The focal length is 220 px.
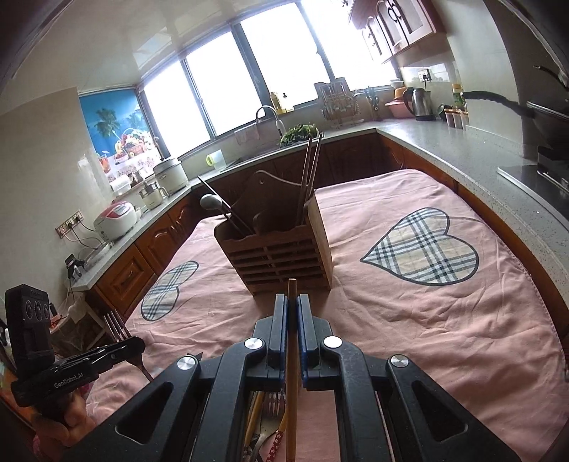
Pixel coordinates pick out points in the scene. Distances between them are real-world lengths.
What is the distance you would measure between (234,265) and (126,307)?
101.3 cm

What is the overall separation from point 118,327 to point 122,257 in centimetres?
106.1

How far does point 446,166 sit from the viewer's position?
0.44m

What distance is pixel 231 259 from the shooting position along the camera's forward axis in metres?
0.33

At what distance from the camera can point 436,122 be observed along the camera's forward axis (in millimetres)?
931

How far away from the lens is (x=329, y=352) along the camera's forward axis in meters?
0.07

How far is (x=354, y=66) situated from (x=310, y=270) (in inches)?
82.99

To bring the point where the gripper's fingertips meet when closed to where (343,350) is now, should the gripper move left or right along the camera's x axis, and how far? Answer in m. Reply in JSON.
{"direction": "right", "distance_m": 0.020}

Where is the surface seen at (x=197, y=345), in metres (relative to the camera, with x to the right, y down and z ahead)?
(-0.150, 0.166, 0.307)

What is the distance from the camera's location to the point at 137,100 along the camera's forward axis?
169.2 centimetres

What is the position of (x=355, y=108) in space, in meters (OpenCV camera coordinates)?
(0.510, -1.051, 1.406)

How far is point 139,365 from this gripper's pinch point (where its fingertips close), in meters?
0.19

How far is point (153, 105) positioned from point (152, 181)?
1216 mm

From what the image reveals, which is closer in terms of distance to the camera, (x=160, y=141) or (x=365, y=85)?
(x=365, y=85)

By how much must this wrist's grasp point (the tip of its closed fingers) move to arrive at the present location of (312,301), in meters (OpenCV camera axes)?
(0.034, 0.049, 0.191)

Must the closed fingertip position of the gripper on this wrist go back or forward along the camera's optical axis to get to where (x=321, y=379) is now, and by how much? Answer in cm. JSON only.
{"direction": "back", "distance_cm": 6.3}

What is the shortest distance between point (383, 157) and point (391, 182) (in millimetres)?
783

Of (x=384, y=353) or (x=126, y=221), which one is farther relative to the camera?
(x=126, y=221)

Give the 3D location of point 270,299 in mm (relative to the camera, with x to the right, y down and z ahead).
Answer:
(-30, 91, 349)

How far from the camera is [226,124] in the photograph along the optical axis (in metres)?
1.97

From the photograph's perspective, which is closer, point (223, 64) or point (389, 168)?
point (389, 168)

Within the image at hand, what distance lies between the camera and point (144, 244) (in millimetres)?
1106

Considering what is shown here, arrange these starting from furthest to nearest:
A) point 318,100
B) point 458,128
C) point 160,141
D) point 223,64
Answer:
point 160,141
point 223,64
point 318,100
point 458,128

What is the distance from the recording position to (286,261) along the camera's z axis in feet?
1.03

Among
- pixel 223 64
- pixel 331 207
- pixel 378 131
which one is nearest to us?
pixel 331 207

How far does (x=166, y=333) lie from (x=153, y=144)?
2.52 m

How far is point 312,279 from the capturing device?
325 millimetres
